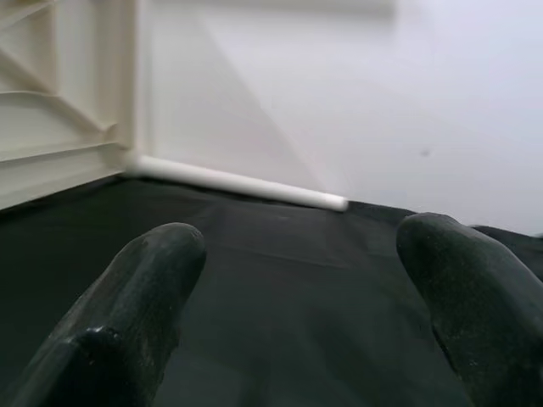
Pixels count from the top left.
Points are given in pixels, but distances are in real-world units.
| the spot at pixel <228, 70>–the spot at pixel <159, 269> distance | 22.2 in |
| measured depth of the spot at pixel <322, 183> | 23.1 in |
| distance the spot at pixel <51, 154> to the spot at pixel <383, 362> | 17.8 in |
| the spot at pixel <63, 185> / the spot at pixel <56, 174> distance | 0.7 in |
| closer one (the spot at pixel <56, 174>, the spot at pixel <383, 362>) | the spot at pixel <383, 362> |
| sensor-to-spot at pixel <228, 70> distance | 23.0 in |
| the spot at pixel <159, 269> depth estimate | 2.9 in |
